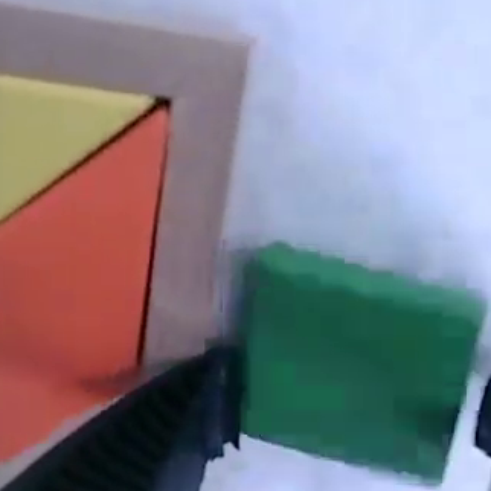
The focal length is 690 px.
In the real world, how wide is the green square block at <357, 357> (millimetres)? Somewhere near 44 millimetres.
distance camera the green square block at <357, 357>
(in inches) It's roughly 4.9 inches from the lens.
